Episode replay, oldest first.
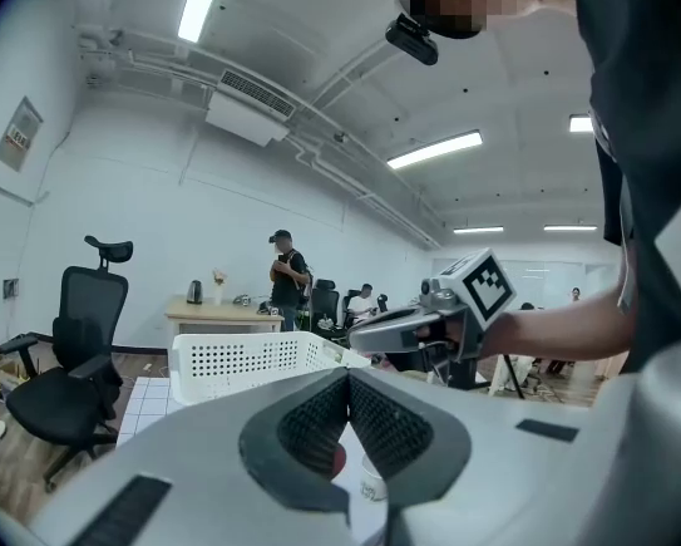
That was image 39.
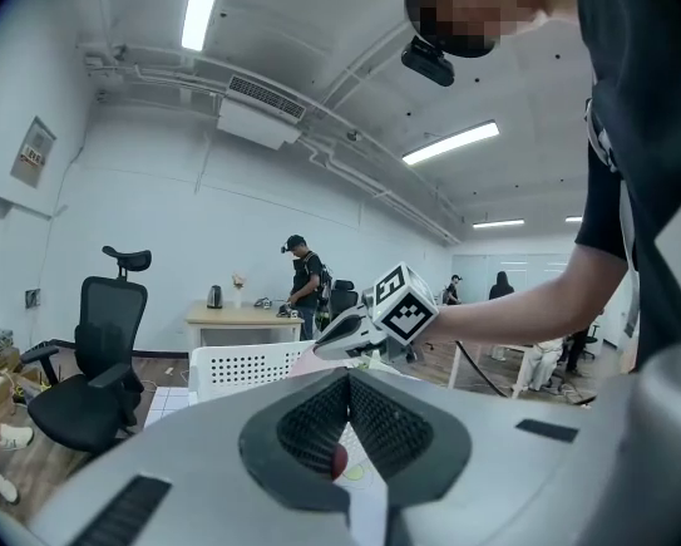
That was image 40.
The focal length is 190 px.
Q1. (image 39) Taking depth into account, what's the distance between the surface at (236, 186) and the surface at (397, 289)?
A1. Approximately 4.1 meters

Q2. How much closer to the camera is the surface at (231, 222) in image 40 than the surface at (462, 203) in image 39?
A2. 2.1 meters

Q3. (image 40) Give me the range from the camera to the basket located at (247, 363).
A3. Approximately 0.4 meters

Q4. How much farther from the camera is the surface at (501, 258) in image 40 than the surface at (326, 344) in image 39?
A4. 3.6 meters

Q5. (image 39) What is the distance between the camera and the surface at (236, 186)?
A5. Approximately 2.2 meters

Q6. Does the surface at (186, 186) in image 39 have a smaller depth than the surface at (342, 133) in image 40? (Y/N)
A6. Y

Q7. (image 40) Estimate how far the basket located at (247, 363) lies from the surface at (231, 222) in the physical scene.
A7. Approximately 2.3 meters

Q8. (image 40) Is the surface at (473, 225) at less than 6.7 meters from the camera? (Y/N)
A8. Y

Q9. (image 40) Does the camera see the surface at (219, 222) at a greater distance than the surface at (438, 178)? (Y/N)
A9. N

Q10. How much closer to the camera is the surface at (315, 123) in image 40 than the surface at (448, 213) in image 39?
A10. 2.7 meters

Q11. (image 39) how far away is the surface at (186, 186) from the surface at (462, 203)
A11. Approximately 5.6 meters

